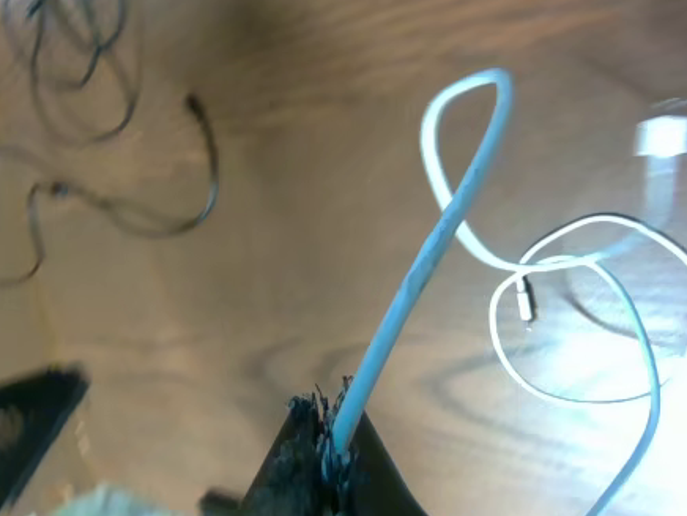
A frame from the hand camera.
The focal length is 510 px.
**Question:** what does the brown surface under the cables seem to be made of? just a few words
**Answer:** wood, by the look of it

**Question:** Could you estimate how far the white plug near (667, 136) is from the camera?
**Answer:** around 0.270 m

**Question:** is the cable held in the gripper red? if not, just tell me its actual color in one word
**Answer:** white

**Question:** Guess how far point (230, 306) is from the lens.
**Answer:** around 0.515 m

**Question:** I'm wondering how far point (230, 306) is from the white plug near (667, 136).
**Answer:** around 0.389 m

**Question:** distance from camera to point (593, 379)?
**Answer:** around 0.320 m

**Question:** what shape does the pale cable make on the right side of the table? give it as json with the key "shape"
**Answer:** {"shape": "loops"}

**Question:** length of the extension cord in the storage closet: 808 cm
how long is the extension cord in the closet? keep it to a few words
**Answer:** 808 cm

